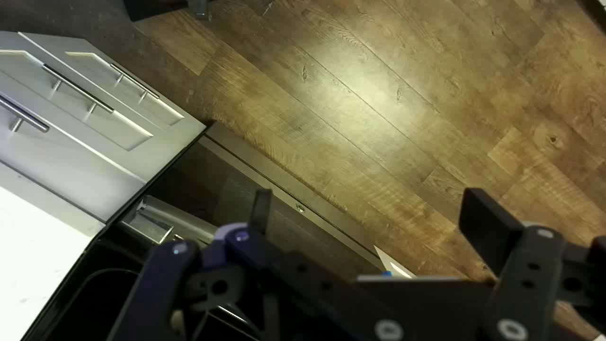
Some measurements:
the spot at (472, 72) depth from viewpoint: 1.4 metres
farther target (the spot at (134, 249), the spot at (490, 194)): the spot at (490, 194)
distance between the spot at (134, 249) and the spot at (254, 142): 0.9 metres
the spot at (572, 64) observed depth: 1.4 metres
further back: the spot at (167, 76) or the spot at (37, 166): the spot at (167, 76)
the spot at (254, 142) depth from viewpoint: 1.4 metres
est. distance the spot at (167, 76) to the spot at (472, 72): 1.2 metres
